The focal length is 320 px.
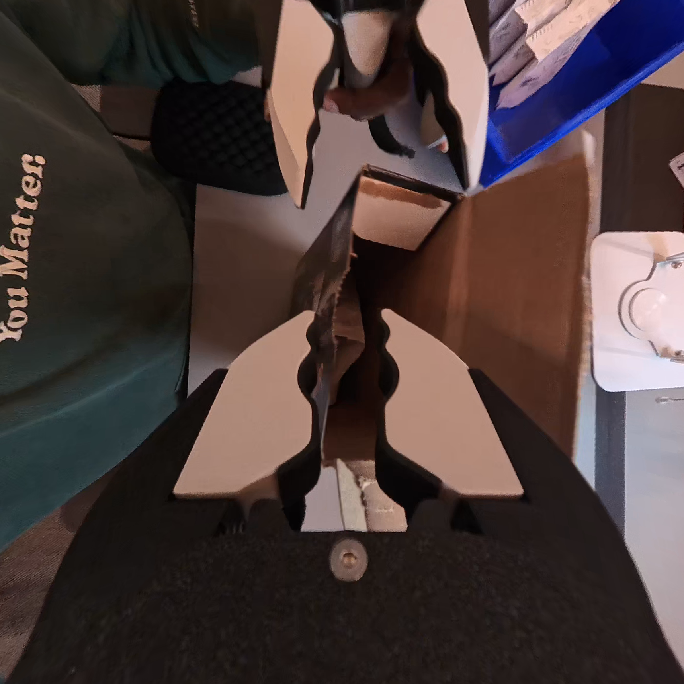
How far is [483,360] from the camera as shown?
145 mm

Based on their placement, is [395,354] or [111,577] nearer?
[111,577]

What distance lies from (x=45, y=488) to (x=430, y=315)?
12.75 inches

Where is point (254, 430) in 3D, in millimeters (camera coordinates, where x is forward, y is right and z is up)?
(76, -20, -21)

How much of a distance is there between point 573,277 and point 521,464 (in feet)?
0.246

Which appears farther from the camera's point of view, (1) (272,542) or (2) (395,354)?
(2) (395,354)

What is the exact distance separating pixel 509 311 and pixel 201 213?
15.59 inches

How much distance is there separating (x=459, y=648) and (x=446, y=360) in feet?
0.222

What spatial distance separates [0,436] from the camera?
211mm

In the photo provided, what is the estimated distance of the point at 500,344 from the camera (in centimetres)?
13.6

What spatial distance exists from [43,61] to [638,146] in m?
0.694

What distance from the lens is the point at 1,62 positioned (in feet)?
0.718

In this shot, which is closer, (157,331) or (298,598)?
(298,598)

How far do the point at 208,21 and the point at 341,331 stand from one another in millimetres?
306

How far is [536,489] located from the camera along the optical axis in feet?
0.207

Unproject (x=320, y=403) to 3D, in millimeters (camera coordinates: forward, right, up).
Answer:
(145, -9, -28)

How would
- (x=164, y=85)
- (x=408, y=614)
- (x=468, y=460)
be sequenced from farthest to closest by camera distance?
(x=164, y=85) > (x=468, y=460) > (x=408, y=614)

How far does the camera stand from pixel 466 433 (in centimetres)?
7.5

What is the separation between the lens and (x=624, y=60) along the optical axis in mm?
407

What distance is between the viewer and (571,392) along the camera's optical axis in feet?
0.344

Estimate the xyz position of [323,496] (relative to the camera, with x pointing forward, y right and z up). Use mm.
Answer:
(424, -23, -202)

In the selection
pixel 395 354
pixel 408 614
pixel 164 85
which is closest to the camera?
pixel 408 614

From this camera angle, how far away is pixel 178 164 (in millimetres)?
385
